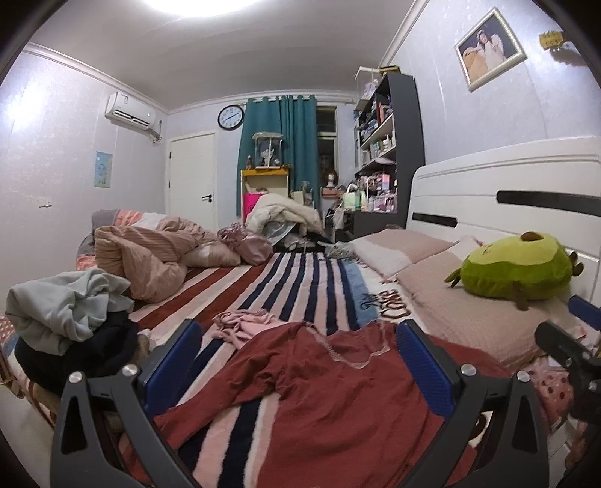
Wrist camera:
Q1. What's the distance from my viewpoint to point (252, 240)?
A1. 1191 mm

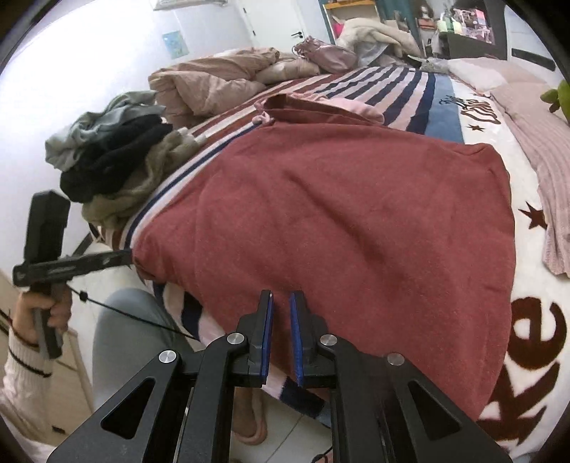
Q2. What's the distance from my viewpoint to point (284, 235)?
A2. 137 mm

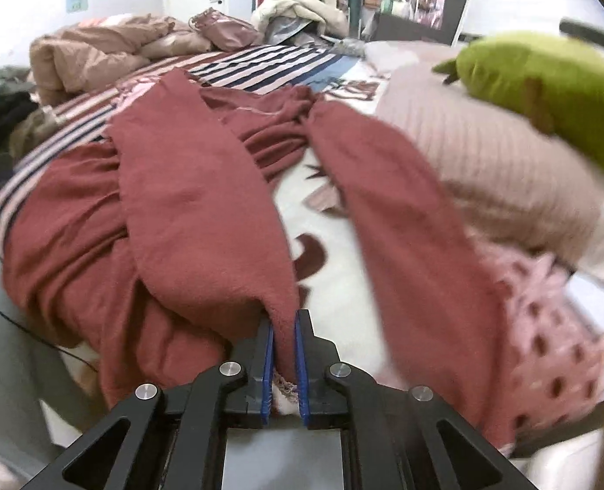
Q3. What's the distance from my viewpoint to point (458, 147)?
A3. 198 mm

